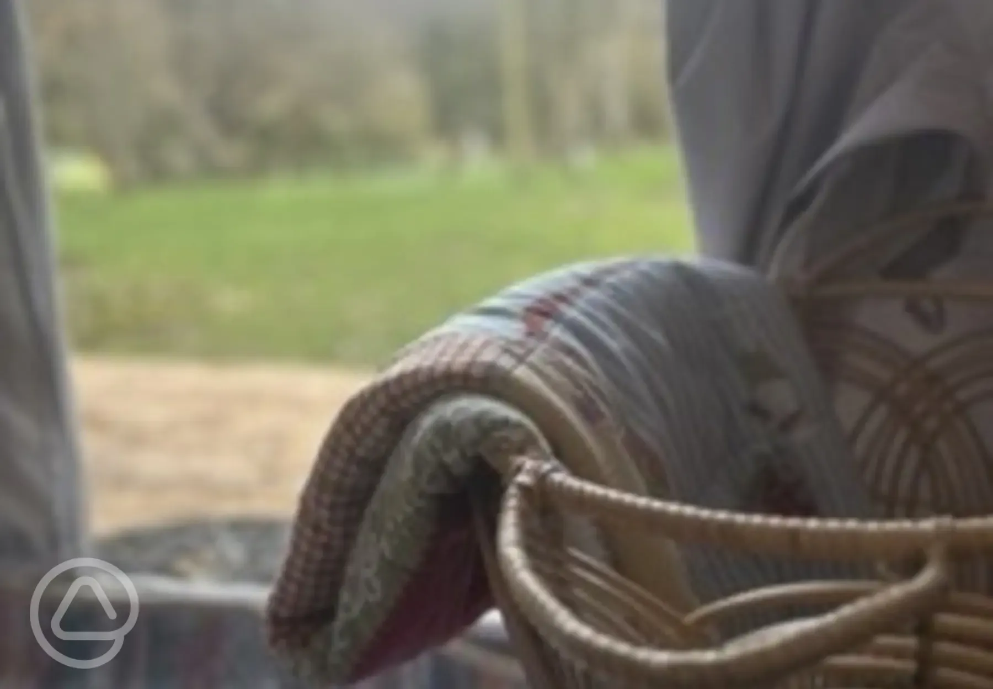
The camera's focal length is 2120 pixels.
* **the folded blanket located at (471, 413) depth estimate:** 1.493 meters
